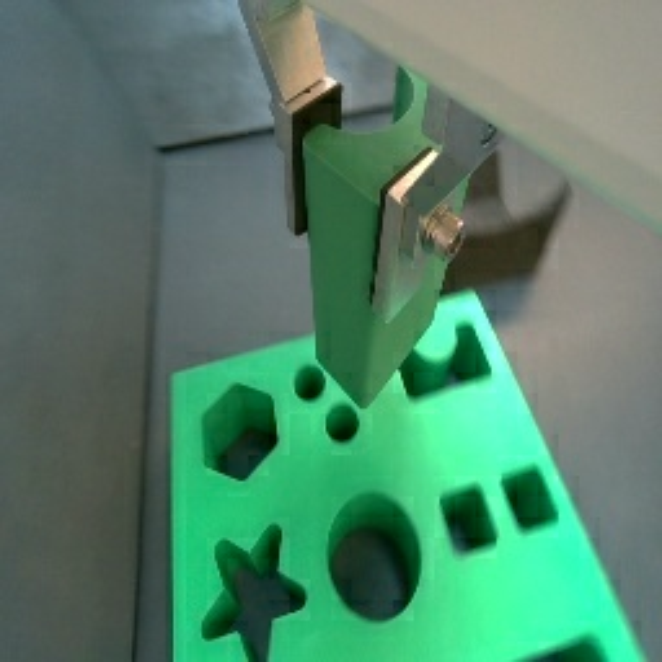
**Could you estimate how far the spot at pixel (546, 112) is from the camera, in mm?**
approximately 61 mm

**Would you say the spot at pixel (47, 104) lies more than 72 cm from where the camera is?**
no

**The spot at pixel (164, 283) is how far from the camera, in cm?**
approximately 38.6 cm

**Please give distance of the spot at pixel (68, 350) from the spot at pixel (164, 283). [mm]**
approximately 121 mm

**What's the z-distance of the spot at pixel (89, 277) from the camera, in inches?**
approximately 12.4 in

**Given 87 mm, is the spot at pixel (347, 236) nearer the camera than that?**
no

